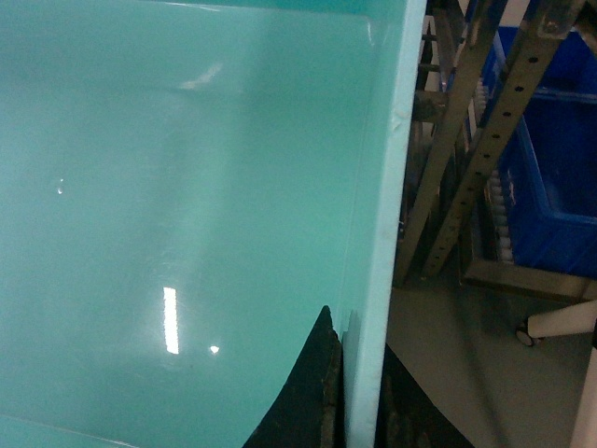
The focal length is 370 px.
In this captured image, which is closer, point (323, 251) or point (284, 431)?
point (284, 431)

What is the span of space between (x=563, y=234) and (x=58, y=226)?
78.3 cm

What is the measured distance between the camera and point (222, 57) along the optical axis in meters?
0.187

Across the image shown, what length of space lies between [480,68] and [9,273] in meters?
0.594

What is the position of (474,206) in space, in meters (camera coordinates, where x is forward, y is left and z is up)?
(0.841, -0.374, 0.054)

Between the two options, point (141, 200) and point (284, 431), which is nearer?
point (284, 431)

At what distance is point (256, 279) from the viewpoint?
0.548 ft

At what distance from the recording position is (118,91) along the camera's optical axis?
194 millimetres

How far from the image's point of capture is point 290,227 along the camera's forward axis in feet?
0.560

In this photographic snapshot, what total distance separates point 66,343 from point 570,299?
3.025ft

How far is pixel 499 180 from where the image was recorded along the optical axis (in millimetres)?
939

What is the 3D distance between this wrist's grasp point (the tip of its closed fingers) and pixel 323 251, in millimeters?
67

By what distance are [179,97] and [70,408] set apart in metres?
0.152

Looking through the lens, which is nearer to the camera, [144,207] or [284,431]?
[284,431]

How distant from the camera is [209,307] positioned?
167mm

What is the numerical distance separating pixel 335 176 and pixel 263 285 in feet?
0.192

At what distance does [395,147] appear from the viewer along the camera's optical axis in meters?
0.070

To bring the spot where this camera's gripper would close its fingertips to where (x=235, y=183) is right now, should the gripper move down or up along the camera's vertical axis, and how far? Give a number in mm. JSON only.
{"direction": "up", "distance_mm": 45}

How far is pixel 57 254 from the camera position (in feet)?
0.591

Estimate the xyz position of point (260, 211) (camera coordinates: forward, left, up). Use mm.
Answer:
(174, 21, 9)

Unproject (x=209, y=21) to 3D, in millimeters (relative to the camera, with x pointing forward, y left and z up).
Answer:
(188, 49, 105)

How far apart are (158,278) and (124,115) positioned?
0.284ft

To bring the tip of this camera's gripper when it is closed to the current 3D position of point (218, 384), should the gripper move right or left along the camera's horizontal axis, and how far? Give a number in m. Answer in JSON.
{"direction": "left", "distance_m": 0.046}

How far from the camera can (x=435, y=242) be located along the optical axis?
0.951 meters

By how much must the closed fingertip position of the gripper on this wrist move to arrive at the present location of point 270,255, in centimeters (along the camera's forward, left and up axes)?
(6.8, 2.6, 1.2)
